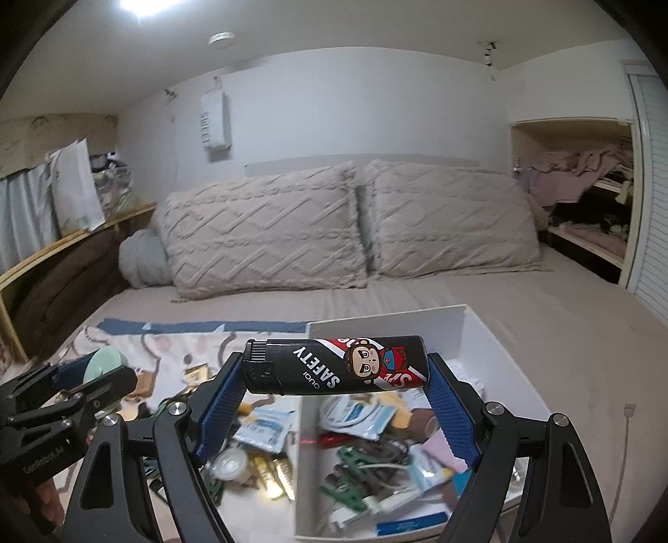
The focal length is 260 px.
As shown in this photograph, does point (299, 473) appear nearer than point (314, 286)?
Yes

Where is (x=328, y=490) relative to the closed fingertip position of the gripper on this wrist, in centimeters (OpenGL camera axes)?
(-0.9, -16.1, -6.6)

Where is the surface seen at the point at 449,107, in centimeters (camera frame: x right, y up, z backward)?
(54.5, 87.3, -93.9)

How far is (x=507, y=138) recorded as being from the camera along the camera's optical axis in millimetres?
981

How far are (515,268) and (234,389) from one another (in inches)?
36.97

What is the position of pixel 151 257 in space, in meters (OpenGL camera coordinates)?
(-0.696, 0.116, -0.782)

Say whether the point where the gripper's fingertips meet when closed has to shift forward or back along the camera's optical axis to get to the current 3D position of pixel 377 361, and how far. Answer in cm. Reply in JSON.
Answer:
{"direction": "back", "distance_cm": 2.8}

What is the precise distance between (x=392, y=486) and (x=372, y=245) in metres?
0.673

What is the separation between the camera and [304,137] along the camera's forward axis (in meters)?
1.021

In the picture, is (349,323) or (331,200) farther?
(331,200)

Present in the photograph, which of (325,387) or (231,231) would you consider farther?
(231,231)

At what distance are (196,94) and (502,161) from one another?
161.8 centimetres

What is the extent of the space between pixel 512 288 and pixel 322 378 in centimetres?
76.6

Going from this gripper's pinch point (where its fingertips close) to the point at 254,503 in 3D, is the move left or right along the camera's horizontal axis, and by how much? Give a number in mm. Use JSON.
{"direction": "left", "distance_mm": 100}

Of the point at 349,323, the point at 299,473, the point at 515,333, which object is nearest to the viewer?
the point at 299,473

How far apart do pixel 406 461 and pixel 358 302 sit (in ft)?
1.537

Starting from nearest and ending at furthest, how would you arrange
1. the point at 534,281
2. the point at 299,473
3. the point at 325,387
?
the point at 325,387
the point at 299,473
the point at 534,281

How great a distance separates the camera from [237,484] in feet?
0.795

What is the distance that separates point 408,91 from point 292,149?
2.043 ft

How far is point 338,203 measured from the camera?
75.2 centimetres

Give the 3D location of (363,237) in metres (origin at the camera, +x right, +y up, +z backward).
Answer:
(0.083, 0.159, -0.803)

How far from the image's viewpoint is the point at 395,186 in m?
0.741

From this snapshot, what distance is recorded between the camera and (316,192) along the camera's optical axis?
736 mm

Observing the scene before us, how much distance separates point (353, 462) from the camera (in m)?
0.231

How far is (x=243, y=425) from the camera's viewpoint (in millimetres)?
309

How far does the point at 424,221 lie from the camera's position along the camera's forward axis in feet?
2.426

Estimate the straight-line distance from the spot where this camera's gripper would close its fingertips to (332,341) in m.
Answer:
0.026
